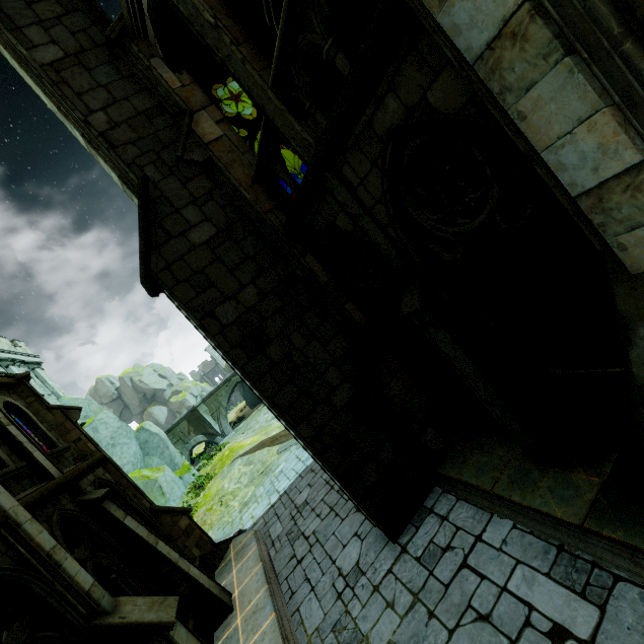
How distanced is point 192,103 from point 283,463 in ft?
48.1

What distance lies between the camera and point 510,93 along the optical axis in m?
2.48

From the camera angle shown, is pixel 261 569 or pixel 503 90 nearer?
pixel 503 90

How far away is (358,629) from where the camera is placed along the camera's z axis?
593 centimetres

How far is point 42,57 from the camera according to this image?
21.5ft

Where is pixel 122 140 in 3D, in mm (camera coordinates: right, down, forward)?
(-4160, -3768, 6738)

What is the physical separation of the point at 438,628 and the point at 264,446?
52.2ft

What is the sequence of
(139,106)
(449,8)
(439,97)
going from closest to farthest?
(449,8) → (439,97) → (139,106)

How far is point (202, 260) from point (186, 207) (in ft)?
3.96

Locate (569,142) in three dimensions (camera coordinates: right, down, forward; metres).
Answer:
(1.83, -1.33, 2.42)

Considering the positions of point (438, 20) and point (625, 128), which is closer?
point (625, 128)

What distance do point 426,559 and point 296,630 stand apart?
11.1 feet

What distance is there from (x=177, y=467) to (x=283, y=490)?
13.5 m

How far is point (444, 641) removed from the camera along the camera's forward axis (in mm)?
4808

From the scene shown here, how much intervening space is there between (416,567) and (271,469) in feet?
38.0

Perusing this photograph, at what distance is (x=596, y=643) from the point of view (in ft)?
12.2

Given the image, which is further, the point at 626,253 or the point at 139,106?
the point at 139,106

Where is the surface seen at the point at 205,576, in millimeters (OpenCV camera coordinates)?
(-3232, 7034, 8937)

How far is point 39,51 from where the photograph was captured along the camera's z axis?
6.56 m

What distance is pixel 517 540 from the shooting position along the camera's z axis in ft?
17.2

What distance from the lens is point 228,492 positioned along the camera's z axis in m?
17.4

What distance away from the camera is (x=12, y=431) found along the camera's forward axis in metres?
8.00

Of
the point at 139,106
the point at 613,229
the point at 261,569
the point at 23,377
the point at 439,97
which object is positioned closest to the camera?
the point at 613,229
